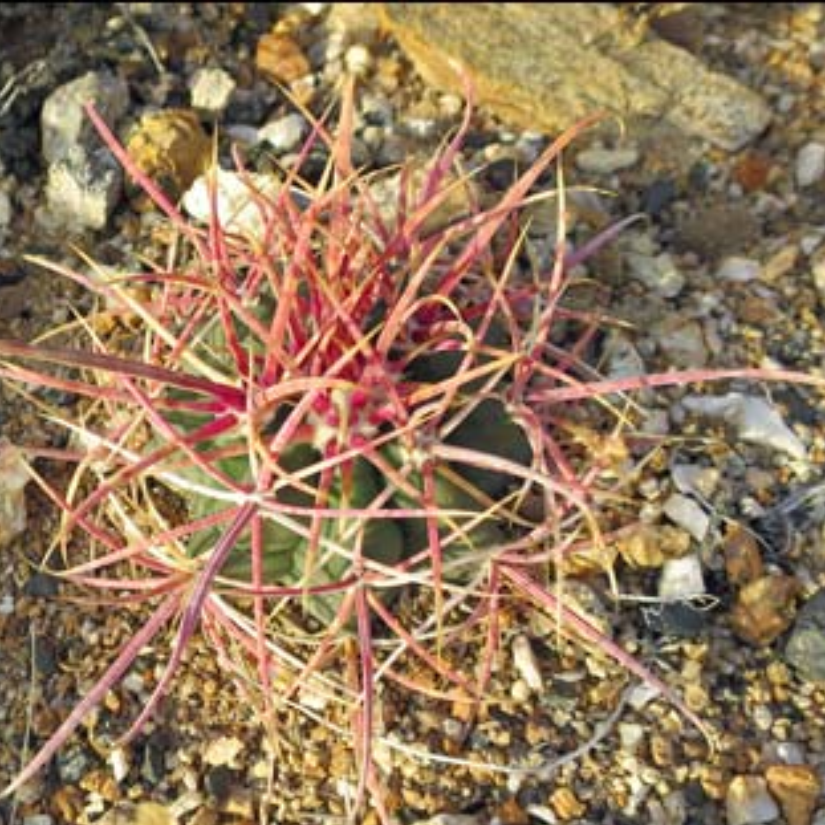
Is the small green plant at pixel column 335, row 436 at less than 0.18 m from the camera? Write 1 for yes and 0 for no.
0

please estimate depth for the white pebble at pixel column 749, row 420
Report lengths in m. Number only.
0.449

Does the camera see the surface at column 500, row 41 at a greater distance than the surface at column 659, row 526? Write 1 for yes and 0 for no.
1

